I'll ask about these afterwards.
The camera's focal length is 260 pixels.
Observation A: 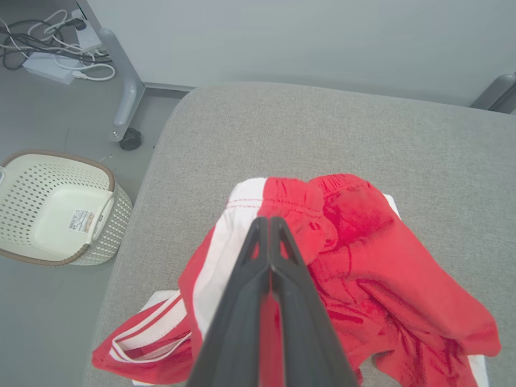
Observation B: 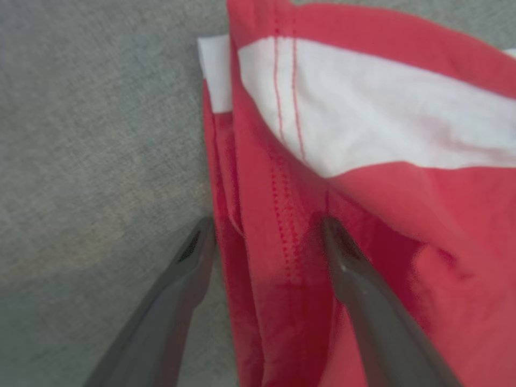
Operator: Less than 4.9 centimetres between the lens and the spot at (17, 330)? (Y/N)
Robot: N
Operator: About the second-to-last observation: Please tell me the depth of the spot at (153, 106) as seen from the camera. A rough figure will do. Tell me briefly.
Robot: 79 centimetres from the camera.
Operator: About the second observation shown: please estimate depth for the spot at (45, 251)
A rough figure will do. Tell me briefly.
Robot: Looks like 9 centimetres.
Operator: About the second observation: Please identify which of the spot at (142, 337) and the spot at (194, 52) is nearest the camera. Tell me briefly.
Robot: The spot at (142, 337).
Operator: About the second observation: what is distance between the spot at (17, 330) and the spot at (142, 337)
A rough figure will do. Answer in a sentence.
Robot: They're about 7 centimetres apart.
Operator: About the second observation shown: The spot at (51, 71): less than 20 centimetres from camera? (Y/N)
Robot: Y
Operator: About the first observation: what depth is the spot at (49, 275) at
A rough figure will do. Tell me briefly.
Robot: 58 centimetres from the camera.
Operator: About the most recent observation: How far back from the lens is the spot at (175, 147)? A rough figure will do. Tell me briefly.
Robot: About 10 centimetres.
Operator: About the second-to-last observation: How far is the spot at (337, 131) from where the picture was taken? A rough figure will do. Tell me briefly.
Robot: Looks like 36 centimetres.
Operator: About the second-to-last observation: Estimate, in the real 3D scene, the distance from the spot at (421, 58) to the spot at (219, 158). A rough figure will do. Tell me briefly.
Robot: roughly 51 centimetres
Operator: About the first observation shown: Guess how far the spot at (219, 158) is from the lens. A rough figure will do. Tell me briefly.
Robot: 35 centimetres.
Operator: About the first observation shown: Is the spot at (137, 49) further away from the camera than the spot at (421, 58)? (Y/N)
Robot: Y
